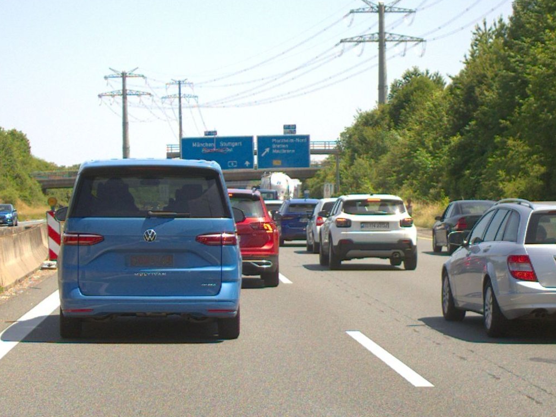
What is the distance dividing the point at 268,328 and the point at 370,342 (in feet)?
6.50

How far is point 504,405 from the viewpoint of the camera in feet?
44.5

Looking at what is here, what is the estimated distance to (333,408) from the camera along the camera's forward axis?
13408 mm

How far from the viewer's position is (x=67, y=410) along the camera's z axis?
13.2 metres

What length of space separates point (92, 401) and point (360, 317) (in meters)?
10.0

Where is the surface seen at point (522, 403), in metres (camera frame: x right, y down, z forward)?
(1.79, 1.42, 13.88)

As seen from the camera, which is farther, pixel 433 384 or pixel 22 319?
pixel 22 319

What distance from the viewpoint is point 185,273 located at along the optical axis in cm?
1882

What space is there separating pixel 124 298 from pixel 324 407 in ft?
18.6

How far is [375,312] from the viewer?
2452cm

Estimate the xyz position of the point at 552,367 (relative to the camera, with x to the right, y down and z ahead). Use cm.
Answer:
(241, 139, 1666)

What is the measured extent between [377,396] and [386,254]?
23472mm

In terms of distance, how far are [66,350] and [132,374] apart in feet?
8.38

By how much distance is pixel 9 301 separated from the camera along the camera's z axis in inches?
1020

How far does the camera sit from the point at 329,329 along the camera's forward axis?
2106 centimetres

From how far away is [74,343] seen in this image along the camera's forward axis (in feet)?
62.6

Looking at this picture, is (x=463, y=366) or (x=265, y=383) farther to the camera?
(x=463, y=366)

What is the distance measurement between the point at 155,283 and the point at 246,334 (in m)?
1.17

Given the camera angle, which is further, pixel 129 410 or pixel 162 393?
pixel 162 393

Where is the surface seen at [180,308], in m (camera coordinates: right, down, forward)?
(-0.97, 0.99, 18.73)

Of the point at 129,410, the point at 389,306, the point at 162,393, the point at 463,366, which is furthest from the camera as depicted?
the point at 389,306

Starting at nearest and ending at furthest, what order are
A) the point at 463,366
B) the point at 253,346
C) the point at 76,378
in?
the point at 76,378 → the point at 463,366 → the point at 253,346

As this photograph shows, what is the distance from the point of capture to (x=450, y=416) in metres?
13.1
